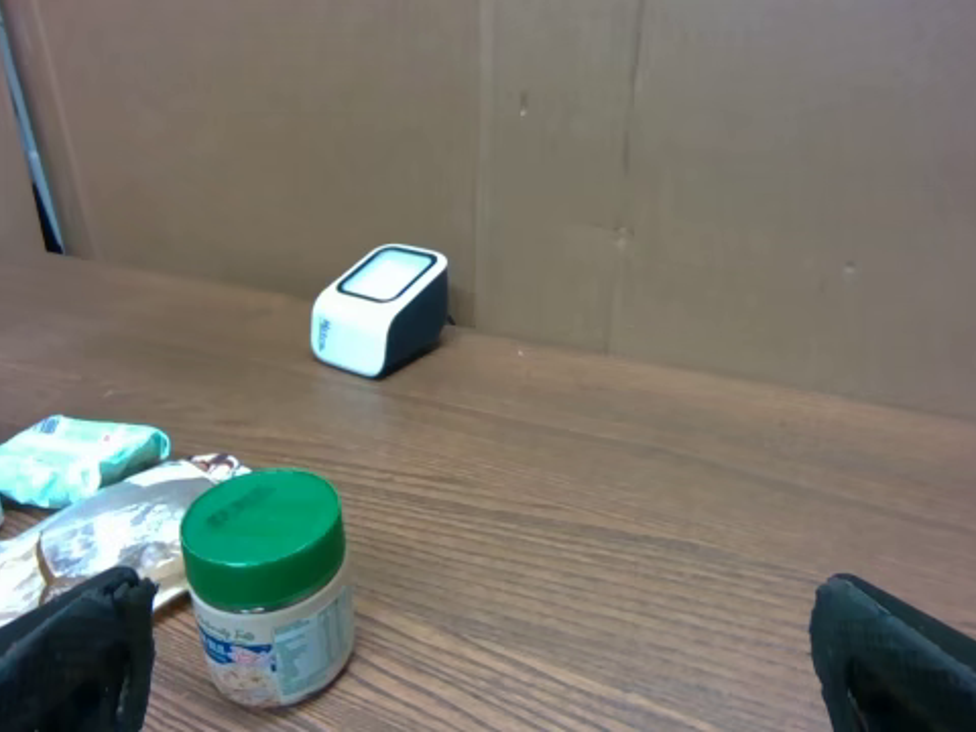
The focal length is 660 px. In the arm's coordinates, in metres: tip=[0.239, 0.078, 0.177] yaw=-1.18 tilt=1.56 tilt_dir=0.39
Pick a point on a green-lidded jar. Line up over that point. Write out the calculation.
Green-lidded jar: at (263, 531)
Where the gripper would land: below the image
Offset right in the image ≈ -0.094 m
Offset up in the image ≈ 0.142 m
Image right, in the arm's axes = (cos(yaw), sin(yaw)) = (cos(-1.18), sin(-1.18)) = (0.381, -0.925)
Image up, in the arm's axes = (-sin(yaw), cos(yaw)) = (0.925, 0.381)
Move = offset right × image right + offset up × image up = -0.094 × (0.381, -0.925) + 0.142 × (0.925, 0.381) = (0.096, 0.141) m
Goal = tip + move = (0.239, 0.078) + (0.096, 0.141) = (0.335, 0.219) m
Distance to move = √(0.096² + 0.141²) = 0.171 m
Already lined up (within 0.02 m)? 0.171 ≥ 0.02, so no
